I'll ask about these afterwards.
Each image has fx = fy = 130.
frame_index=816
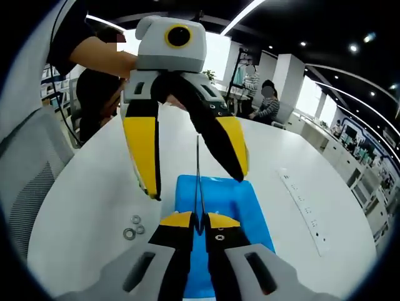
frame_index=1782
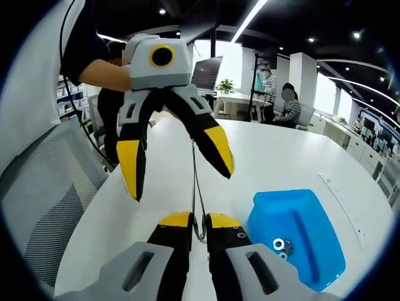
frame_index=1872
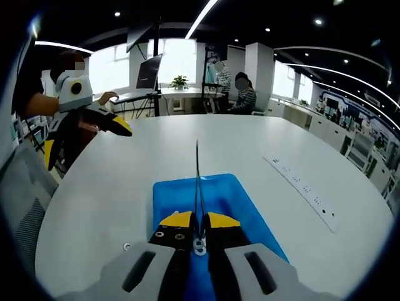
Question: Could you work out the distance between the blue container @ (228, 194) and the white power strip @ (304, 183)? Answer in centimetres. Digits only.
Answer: 22.1

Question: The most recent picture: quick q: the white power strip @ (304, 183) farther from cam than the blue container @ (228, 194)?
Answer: Yes

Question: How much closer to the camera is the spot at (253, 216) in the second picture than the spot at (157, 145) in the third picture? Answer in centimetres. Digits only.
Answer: 21.5

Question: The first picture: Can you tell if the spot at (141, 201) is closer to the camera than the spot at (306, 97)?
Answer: Yes

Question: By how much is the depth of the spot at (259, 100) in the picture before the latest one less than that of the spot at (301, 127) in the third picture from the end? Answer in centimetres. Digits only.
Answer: 35.4

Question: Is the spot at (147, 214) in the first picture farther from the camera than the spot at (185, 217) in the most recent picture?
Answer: Yes

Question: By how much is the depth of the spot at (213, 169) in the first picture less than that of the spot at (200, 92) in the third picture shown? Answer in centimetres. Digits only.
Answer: 166.7

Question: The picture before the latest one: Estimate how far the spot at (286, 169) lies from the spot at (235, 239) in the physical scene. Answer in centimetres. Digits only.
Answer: 32.3

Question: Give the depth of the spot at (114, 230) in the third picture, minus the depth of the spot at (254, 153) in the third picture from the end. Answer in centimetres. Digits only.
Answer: -26.4

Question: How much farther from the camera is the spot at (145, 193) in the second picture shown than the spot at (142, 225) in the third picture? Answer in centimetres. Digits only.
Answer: 6.2

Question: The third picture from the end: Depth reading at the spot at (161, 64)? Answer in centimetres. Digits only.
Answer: 11.3

